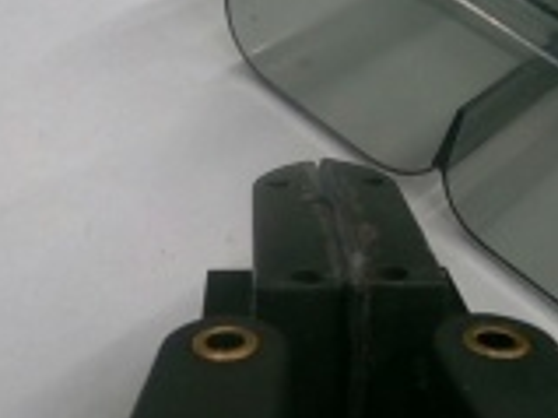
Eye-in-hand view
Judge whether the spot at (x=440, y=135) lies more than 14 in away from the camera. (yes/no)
no
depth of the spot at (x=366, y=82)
about 15.2 cm
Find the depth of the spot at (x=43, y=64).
about 16.9 cm
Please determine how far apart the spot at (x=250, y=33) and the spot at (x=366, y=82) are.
about 3.2 cm
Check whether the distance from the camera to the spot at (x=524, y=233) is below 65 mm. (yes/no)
no
